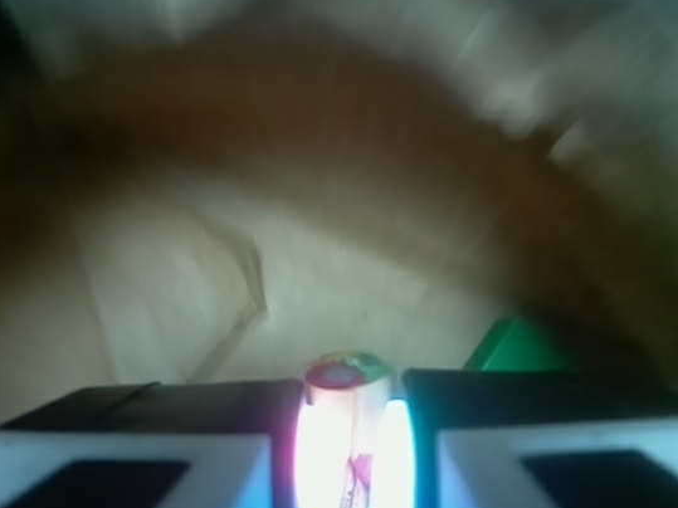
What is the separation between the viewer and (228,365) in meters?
0.132

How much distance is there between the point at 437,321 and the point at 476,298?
0.63 inches

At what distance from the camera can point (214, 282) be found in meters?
0.136

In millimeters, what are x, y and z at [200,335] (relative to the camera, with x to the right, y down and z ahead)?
(-45, 26, 133)

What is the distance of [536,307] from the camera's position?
142 mm

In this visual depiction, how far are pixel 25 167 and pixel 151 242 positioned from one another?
5.2 cm

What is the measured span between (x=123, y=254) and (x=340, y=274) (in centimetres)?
7.2

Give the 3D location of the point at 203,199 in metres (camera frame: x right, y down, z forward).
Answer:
(-0.046, -0.018, 0.139)

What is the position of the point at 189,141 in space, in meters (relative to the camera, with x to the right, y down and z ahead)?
(-0.049, -0.037, 0.135)

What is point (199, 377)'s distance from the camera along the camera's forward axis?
0.131 m

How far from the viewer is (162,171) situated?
0.139 meters

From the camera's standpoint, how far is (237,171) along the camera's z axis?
13.8cm

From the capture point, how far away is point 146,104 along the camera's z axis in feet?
0.414

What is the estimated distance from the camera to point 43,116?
136 millimetres

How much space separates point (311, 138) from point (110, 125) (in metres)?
0.070

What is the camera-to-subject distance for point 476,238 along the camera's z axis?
14.4cm

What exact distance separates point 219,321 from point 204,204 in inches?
1.56

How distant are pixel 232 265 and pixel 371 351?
54mm
